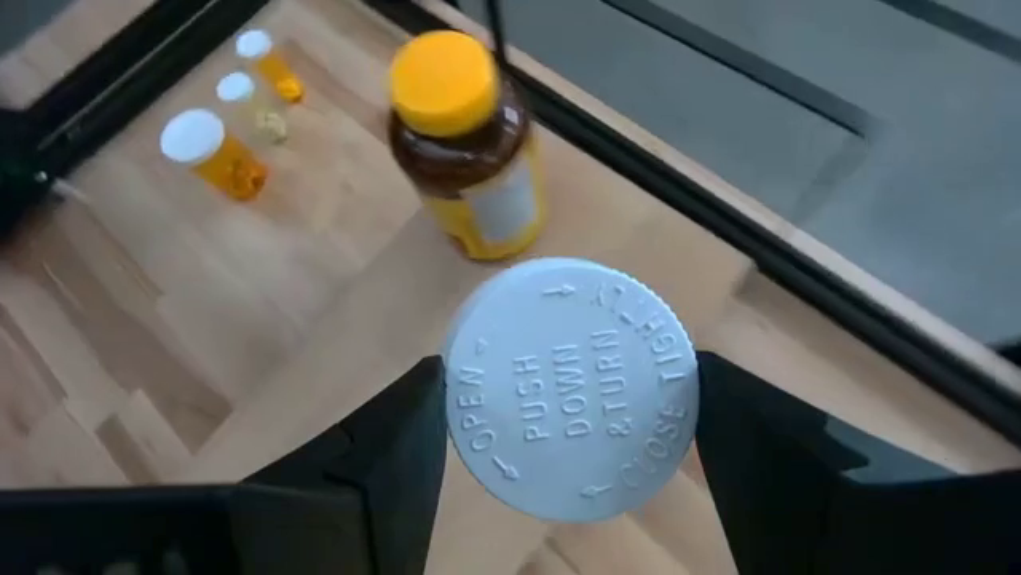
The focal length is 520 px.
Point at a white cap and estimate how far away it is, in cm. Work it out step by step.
Position in the image: (573, 387)
Opposite edges: (563, 258), (581, 521)
Apparent size = sqrt((581 - 563)^2 + (521 - 258)^2) = 264 px
Real size: about 4.9 cm
Depth = focal length * real size / apparent size = 520 * 4.9 / 264 = 9.7 cm
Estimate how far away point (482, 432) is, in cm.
9.8
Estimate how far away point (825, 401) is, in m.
0.325
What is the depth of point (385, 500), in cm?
6.7
